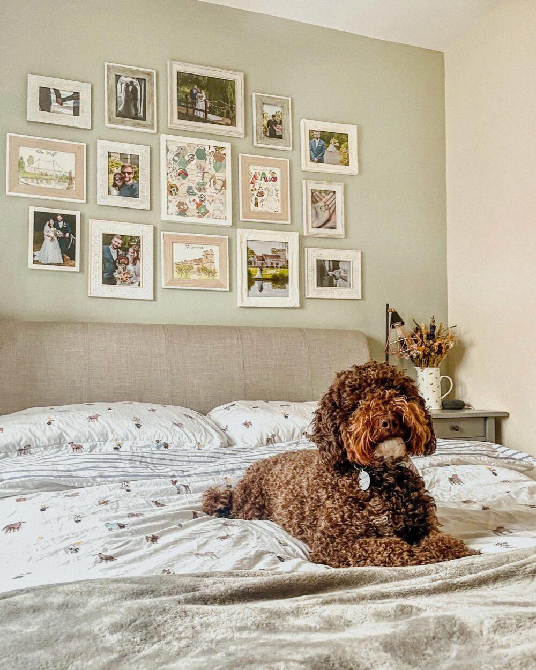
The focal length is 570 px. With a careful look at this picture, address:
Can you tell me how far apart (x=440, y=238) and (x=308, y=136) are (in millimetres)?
1079

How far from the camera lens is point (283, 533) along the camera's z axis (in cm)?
135

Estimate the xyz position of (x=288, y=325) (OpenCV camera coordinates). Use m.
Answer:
(0.12, -0.06, 3.30)

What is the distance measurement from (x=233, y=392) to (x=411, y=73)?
7.90 ft

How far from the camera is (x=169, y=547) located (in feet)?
4.18

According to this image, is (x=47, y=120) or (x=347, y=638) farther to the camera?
(x=47, y=120)

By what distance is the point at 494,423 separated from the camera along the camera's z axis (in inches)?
125

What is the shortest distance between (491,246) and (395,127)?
3.27 ft

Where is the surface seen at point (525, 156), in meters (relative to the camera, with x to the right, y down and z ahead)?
(1.38, -0.95, 3.04)

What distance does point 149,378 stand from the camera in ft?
9.20

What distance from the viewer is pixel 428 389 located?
3.25 meters

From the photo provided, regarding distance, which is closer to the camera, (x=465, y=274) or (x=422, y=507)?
(x=422, y=507)

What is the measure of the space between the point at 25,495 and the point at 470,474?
4.88ft

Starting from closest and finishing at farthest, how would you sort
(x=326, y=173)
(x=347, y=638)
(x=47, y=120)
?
(x=347, y=638)
(x=47, y=120)
(x=326, y=173)

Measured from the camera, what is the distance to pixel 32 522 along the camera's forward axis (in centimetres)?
144

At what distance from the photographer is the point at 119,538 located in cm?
130

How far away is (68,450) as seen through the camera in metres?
2.12

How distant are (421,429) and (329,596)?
1.39 feet

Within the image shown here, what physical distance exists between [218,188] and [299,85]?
0.86 m

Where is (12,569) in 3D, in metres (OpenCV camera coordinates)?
(-0.53, 0.49, 1.18)

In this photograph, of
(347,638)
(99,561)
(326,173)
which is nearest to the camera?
(347,638)

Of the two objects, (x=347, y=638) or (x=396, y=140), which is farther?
(x=396, y=140)

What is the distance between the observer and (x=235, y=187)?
129 inches
